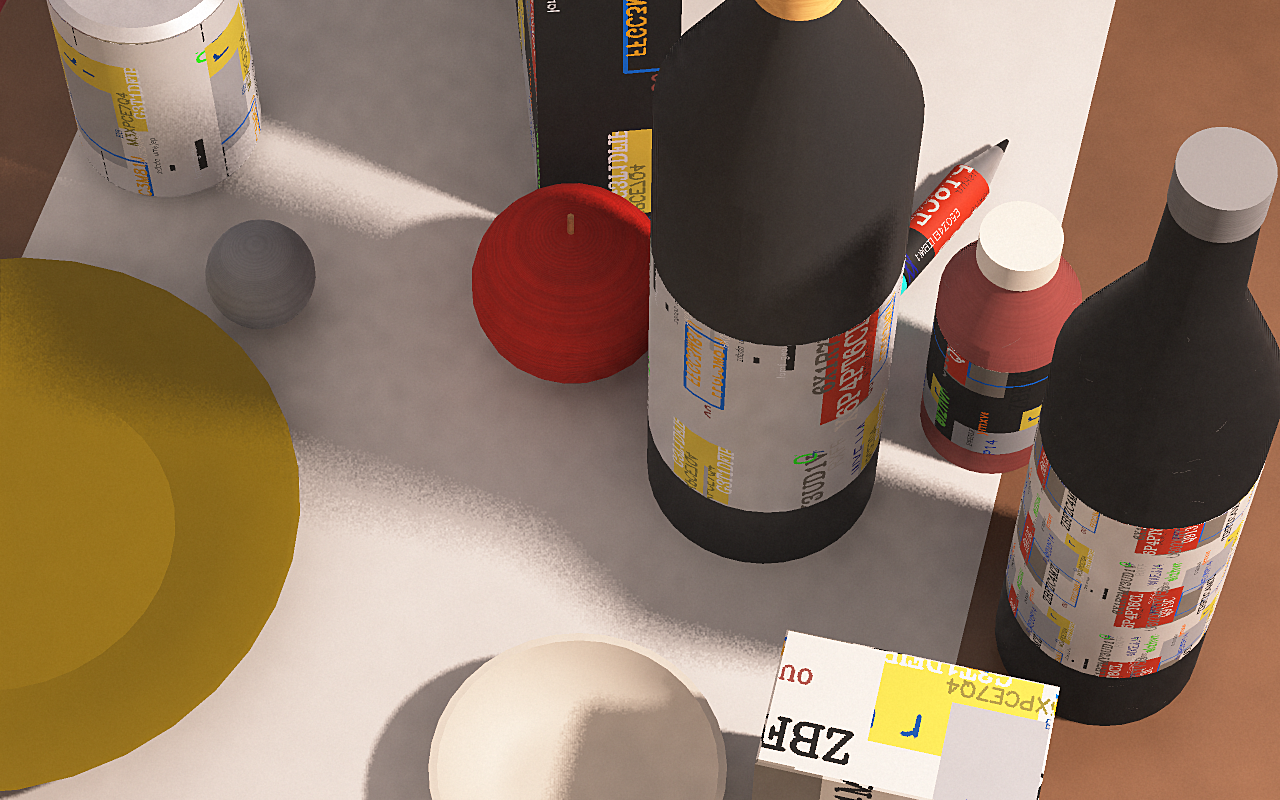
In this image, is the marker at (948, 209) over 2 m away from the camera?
No

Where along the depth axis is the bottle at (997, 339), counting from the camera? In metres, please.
1.17 m

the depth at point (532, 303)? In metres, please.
1.21 m

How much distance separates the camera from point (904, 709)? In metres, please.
1.09 m

